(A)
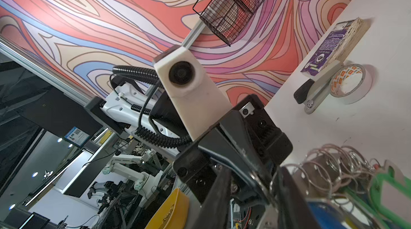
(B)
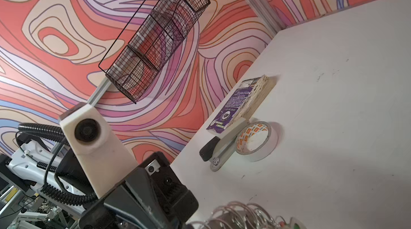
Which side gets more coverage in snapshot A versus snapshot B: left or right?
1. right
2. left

2. left

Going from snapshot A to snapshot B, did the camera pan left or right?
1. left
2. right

2. right

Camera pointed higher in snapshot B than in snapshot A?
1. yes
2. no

1. yes

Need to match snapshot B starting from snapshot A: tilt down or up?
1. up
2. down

1. up

